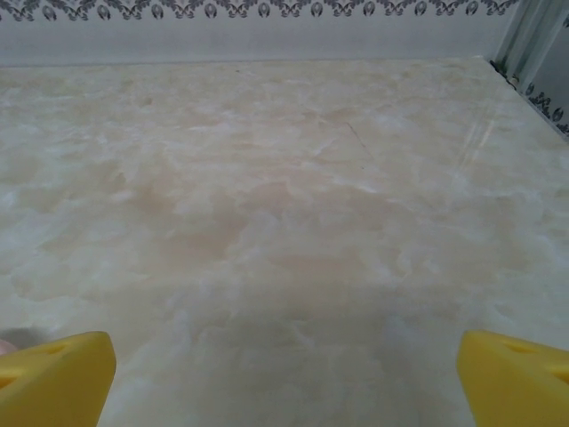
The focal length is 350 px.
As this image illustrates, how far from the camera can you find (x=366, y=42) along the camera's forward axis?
16.61 inches

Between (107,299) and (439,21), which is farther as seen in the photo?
(439,21)

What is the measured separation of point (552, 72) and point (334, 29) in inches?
9.89

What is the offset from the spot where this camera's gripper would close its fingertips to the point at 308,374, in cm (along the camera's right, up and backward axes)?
(1.1, -4.0, -7.3)

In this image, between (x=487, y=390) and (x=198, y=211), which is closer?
(x=487, y=390)

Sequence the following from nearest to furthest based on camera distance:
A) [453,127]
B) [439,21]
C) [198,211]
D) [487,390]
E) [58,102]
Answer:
[487,390] → [198,211] → [453,127] → [58,102] → [439,21]

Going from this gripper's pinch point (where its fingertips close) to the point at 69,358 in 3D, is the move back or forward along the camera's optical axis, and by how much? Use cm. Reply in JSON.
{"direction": "back", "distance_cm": 1.7}

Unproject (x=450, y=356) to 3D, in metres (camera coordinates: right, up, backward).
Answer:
(0.082, -0.069, -0.172)

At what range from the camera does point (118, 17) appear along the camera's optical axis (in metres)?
0.391

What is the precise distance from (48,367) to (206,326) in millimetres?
115

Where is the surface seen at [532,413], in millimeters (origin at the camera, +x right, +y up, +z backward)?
(48, -38, -68)

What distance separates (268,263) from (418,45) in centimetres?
36.6

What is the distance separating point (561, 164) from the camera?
274mm

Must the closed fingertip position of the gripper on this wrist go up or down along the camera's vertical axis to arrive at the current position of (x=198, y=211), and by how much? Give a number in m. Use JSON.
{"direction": "up", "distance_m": 0.039}

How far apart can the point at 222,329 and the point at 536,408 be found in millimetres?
142

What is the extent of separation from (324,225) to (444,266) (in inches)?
3.04

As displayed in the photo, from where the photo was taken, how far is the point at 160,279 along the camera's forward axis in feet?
0.662

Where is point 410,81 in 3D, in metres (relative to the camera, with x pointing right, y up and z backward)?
(0.132, 0.143, -0.365)

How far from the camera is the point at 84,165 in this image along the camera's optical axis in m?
0.272

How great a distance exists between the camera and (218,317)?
18.6 centimetres

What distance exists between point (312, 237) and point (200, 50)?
1.030 ft

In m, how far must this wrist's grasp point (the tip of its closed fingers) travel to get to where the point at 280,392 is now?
0.082

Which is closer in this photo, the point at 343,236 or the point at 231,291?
the point at 231,291

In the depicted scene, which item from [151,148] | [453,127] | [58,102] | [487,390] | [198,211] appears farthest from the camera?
[58,102]

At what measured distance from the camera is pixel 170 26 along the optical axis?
0.400 m

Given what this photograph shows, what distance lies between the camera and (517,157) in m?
0.280

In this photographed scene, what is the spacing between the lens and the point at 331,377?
16.6cm
